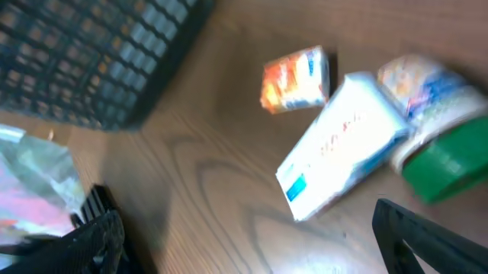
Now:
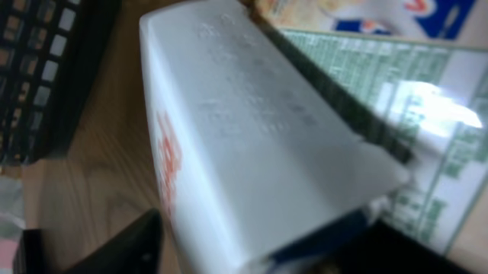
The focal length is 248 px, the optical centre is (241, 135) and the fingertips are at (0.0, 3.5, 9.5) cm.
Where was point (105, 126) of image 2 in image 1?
[191, 111]
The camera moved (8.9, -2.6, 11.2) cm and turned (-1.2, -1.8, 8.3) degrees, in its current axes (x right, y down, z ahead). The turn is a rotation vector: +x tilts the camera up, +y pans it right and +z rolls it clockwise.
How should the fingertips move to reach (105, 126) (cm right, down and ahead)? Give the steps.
Match in image 1: (191, 111)
Lens distortion: small
Corrected for the turn = (191, 111) rotated by (1.2, 1.8, -8.3) degrees = (196, 113)
Parallax in x = 196 - 105 = 91 px
Pixels from centre = 196 - 241 = -45 px
Depth = (focal length · move right - pixels from centre · move ahead) / parallax = (248 · 8.9 - (-45) · 11.2) / 91 = (2207.2 - (-504)) / 91 = 2711.2 / 91 = 29.8 cm
Right of the camera ≈ -16.5 cm
Down from the camera ≈ -1.1 cm
From the fingertips = (right, down, depth) - fingertips = (-16.5, -1.1, 29.8) - (0.0, 3.5, 9.5) = (-16.5, -4.6, 20.3) cm
Would closing now pinch that exact spot? no
